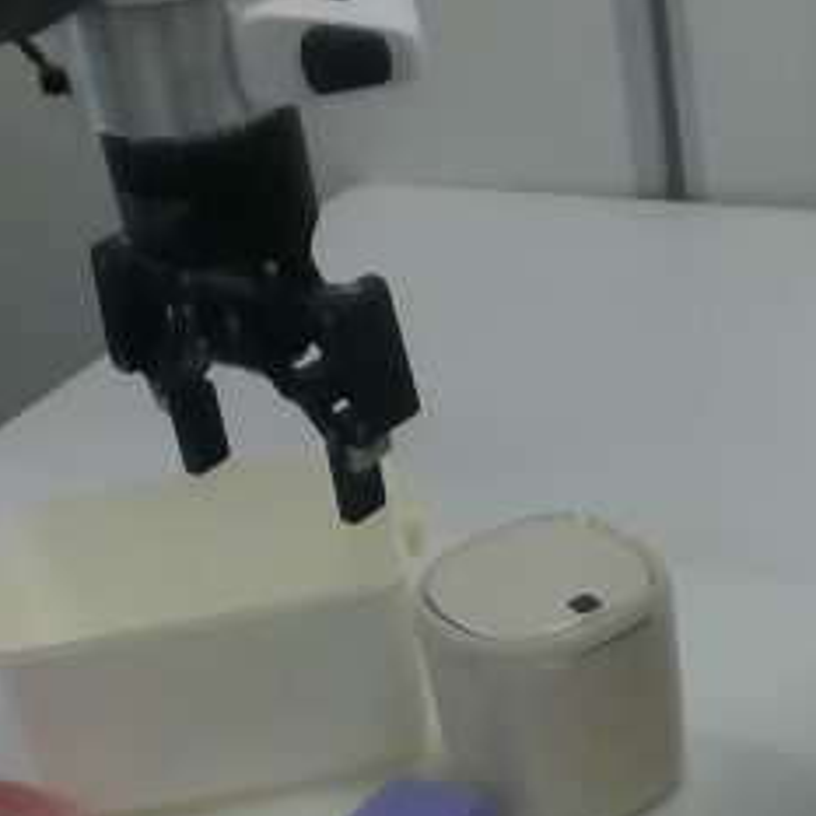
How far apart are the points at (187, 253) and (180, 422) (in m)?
0.115
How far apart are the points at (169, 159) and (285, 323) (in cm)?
7.7
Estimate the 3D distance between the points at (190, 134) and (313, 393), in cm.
10.8
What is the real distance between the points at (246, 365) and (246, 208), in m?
0.077
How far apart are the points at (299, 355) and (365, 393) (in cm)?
4.7
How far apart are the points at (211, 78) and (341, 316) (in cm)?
9.7
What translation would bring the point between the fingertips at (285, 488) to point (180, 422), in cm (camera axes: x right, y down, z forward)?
-4.4, -2.8, 0.2
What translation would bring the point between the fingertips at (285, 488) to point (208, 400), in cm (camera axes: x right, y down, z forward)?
-3.4, -3.8, 1.2
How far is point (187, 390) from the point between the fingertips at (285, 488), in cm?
5.8
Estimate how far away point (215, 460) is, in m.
0.915
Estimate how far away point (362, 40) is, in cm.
76.1
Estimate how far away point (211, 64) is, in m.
0.749
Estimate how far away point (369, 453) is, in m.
0.847
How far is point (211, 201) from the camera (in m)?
0.780
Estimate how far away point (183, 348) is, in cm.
85.3
